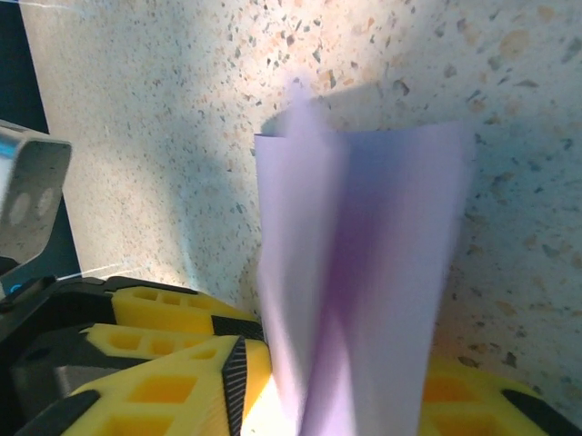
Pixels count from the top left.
The paper at pixel <364, 227> appears at a camera distance of 93 millimetres.
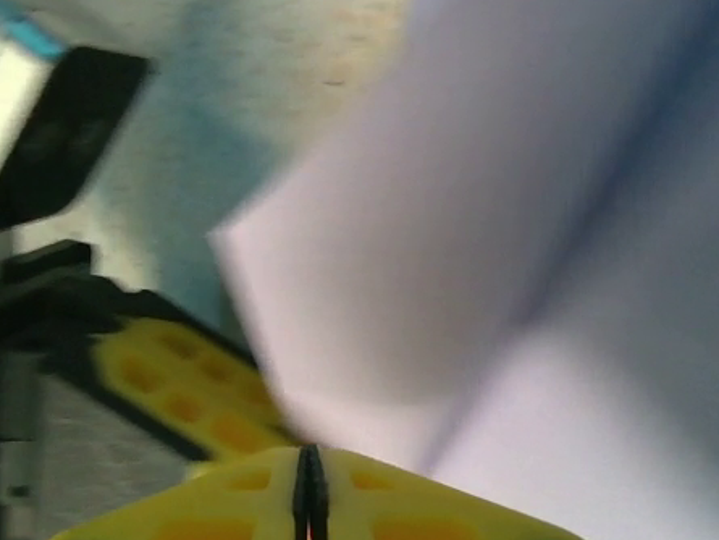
The spot at pixel <635, 240> appears at a camera distance of 103 millimetres.
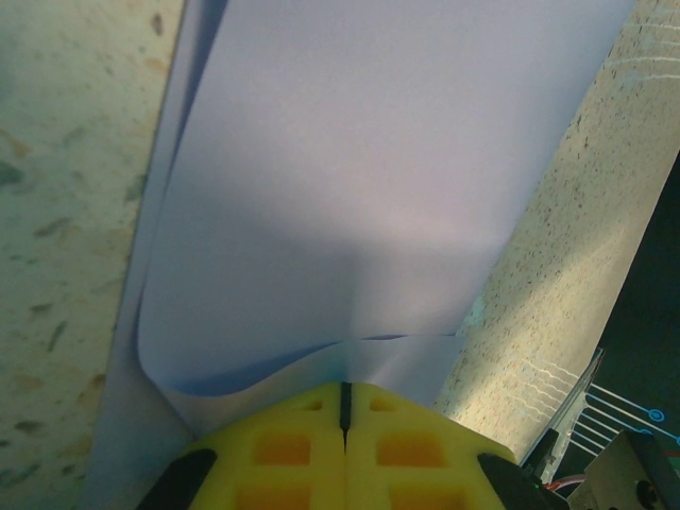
The sheet at pixel <371, 192> appears at a camera distance of 79 millimetres.
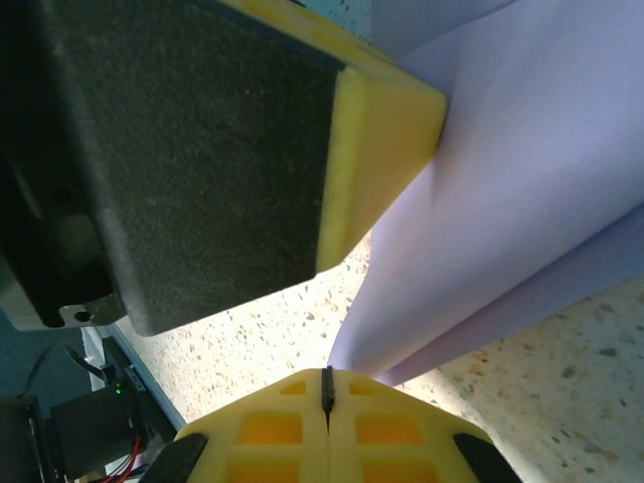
The spot at pixel <395, 451> appears at a camera distance of 58 millimetres.
